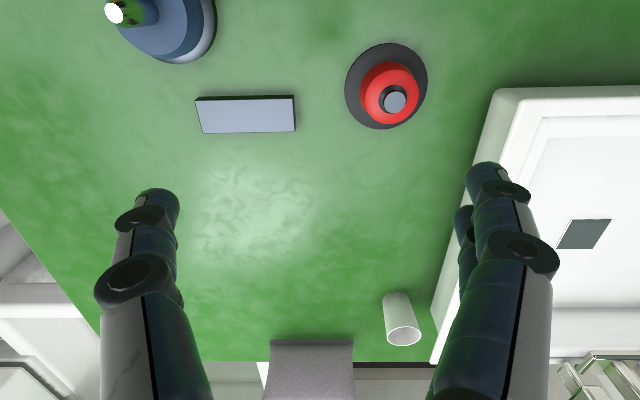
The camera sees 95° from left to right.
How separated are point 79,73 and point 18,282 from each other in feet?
5.34

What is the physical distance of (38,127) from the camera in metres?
0.46

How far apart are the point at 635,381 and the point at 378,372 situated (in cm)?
227.8

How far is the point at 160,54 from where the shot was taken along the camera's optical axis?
347mm

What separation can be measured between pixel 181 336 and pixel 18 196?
2.278ft

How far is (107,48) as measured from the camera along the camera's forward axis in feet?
1.30

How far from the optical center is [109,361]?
2.31 inches

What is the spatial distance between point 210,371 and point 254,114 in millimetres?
2335

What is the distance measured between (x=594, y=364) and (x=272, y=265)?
0.66m

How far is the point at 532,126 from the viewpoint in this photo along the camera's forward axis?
12.60 inches

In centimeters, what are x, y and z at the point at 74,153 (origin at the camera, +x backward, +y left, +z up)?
(-48.2, 40.3, 7.6)

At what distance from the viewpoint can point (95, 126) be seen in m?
0.46

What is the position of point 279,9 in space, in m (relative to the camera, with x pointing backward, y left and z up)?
(-0.368, 0.051, 0.239)

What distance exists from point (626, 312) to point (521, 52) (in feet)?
2.08

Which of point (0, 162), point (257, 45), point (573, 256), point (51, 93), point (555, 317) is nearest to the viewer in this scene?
point (257, 45)

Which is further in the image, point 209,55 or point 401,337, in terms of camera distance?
point 401,337

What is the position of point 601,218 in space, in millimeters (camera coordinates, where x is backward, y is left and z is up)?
(-512, -491, -32)

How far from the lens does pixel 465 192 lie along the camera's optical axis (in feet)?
1.63

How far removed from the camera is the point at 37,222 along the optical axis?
56.3 cm

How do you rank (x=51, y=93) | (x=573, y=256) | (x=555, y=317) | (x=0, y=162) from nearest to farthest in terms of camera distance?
(x=51, y=93)
(x=0, y=162)
(x=573, y=256)
(x=555, y=317)

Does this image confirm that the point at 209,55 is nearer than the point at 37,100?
Yes

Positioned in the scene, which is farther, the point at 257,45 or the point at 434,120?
the point at 434,120

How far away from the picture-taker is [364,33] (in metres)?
0.38
